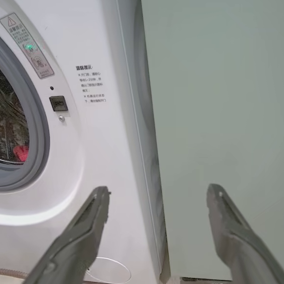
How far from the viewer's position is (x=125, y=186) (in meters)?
0.391

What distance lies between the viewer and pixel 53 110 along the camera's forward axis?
36.2 cm

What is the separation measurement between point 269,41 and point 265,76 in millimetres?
38

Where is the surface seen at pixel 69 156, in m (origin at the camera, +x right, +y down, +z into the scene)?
(-0.118, 0.026, 0.405)

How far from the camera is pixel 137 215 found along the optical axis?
42.3 cm

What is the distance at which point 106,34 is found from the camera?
0.912 feet

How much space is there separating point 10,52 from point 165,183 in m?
0.285

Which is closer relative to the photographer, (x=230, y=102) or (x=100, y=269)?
(x=230, y=102)

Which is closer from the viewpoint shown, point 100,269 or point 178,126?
point 178,126

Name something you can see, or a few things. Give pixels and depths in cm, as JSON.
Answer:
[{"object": "small round hatch", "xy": [109, 270], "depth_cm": 53.7}]

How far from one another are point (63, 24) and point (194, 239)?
1.295ft

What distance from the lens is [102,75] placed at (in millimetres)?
302

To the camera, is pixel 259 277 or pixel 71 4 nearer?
pixel 259 277

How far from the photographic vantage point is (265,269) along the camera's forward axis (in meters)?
0.062

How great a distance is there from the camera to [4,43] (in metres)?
0.328

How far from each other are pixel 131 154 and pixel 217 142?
0.123m

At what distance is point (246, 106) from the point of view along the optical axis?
29.4cm

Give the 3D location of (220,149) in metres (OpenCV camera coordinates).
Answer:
(0.109, 0.012, 0.331)
